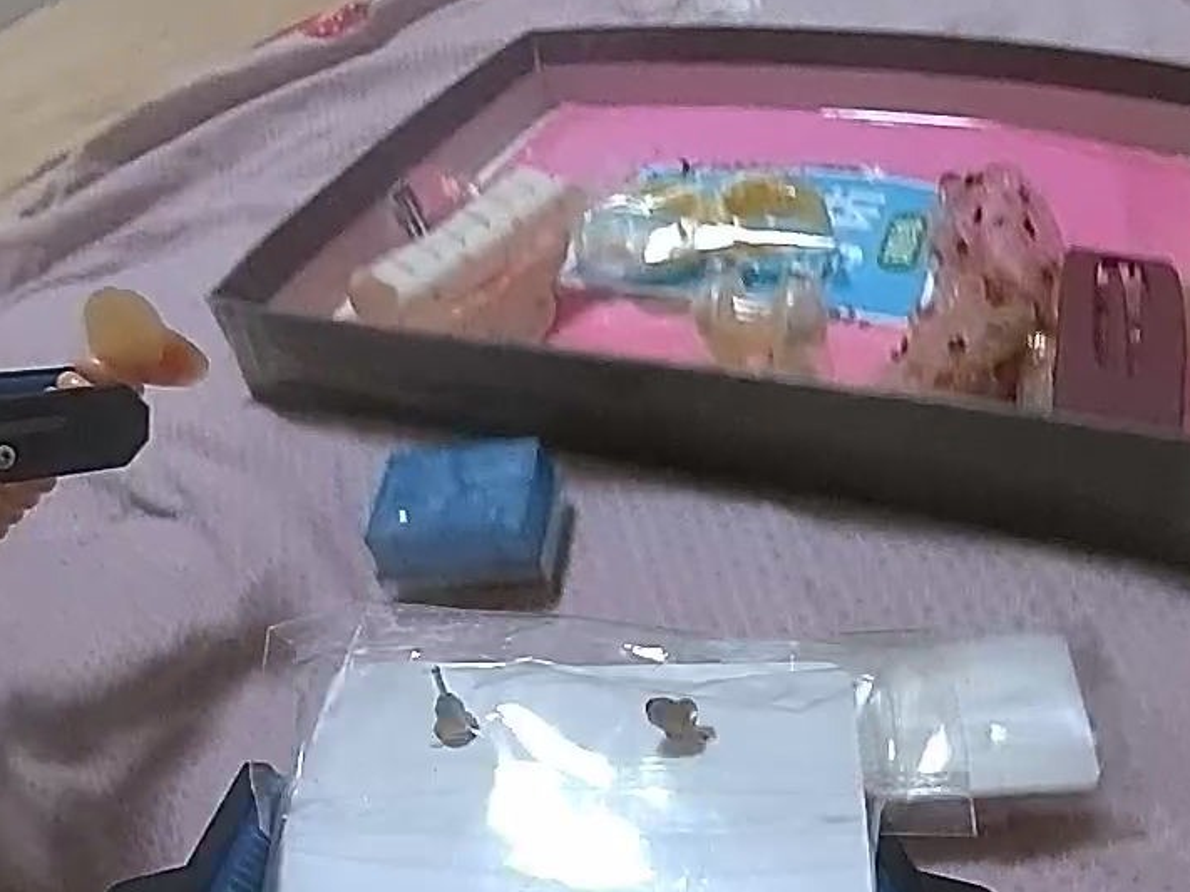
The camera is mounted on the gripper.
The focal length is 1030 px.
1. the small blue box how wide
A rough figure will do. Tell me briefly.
In reality, the small blue box is 0.05 m wide.
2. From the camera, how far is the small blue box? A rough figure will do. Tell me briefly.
The range from the camera to the small blue box is 0.24 m.
